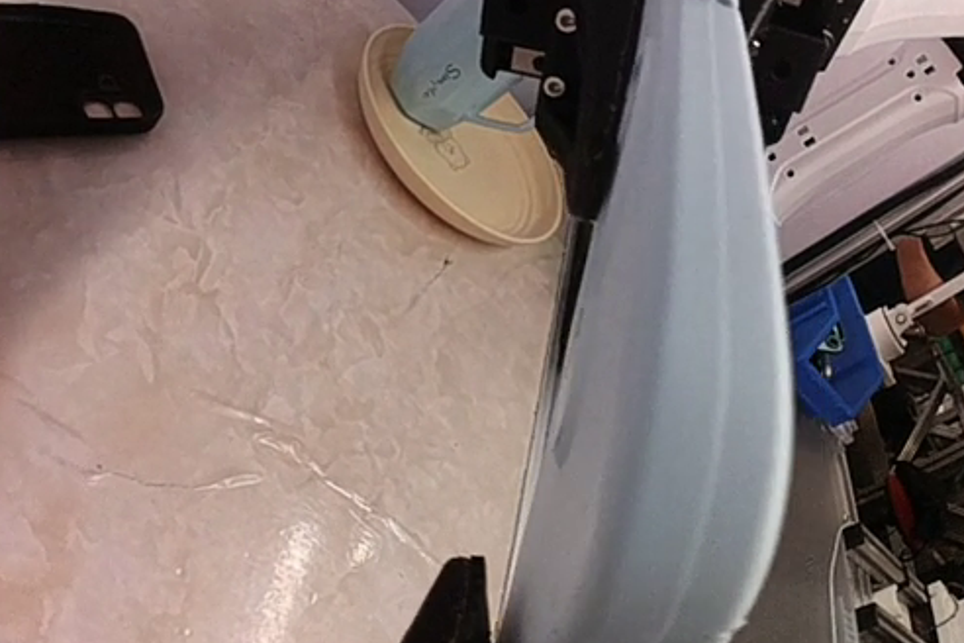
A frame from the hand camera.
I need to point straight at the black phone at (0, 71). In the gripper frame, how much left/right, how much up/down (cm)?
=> left 24 cm, up 5 cm
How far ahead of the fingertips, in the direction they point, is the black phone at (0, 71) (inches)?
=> about 7 in
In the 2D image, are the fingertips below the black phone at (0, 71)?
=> yes
